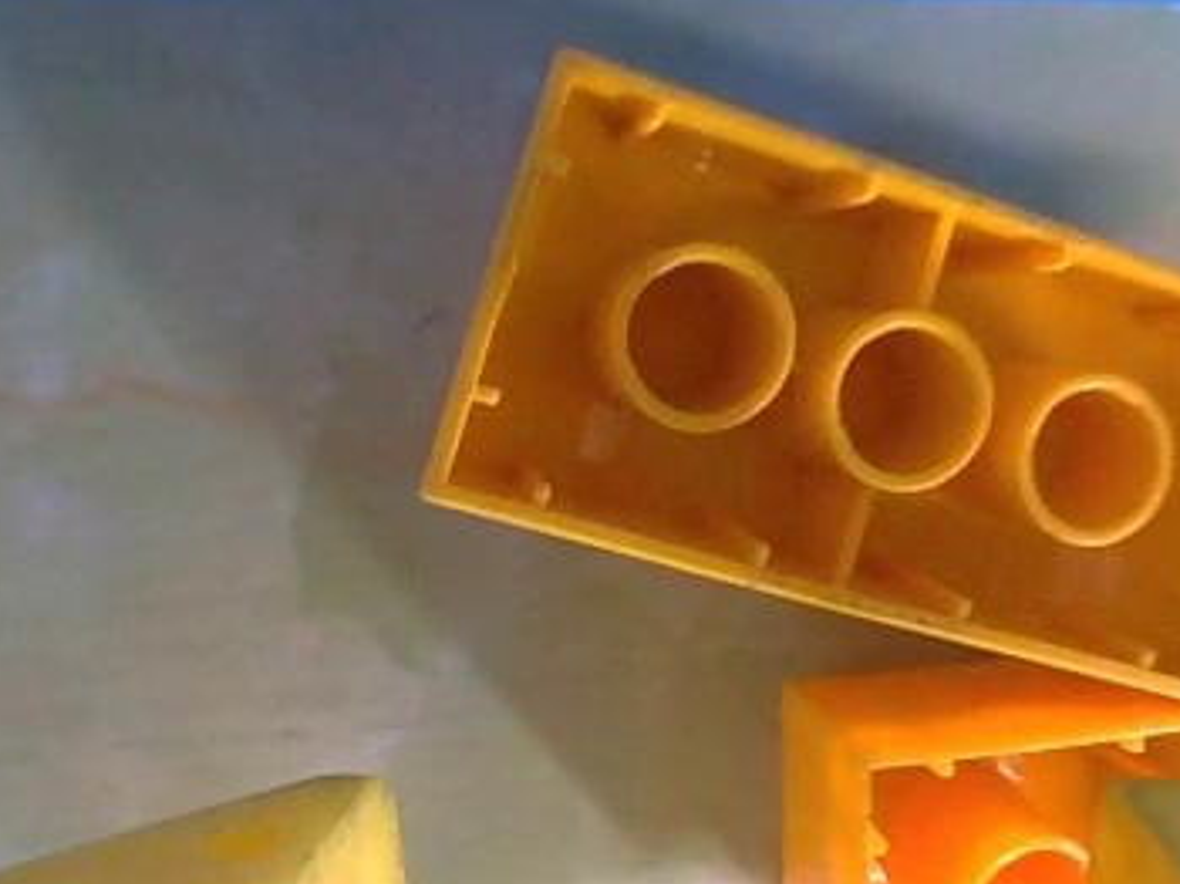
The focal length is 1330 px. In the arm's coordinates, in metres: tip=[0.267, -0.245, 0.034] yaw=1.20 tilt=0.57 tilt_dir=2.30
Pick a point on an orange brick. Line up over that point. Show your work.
Orange brick: at (881, 386)
Where the gripper would land: (675, 684)
Error right in the picture ≈ 0.012 m
Error up in the picture ≈ 0.026 m
Picture right, in the arm's axes = (cos(yaw), sin(yaw)) = (cos(1.20), sin(1.20)) = (0.362, 0.932)
Picture up, in the arm's axes = (-sin(yaw), cos(yaw)) = (-0.932, 0.362)
Move = error right × picture right + error up × picture up = 0.012 × (0.362, 0.932) + 0.026 × (-0.932, 0.362) = (-0.020, 0.021) m
Goal = tip + move = (0.267, -0.245) + (-0.020, 0.021) = (0.247, -0.224) m
Length of the move = √((-0.020)² + 0.021²) = 0.029 m
Lined up already (within 0.02 m)? 0.029 ≥ 0.02, so no
